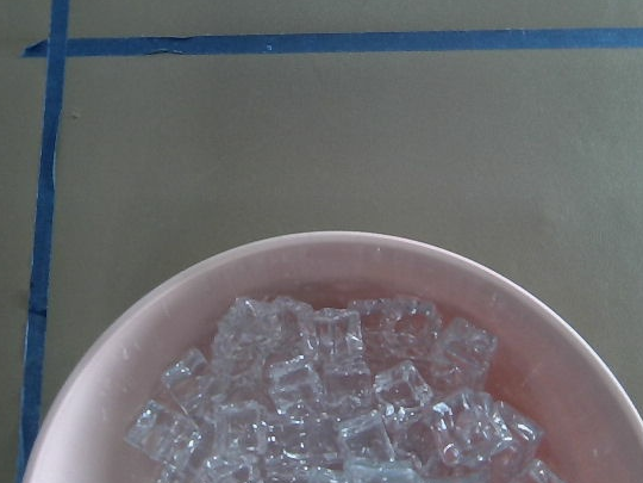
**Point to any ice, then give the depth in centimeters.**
(336, 431), 22.3 cm

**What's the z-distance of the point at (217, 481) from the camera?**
approx. 22.6 cm

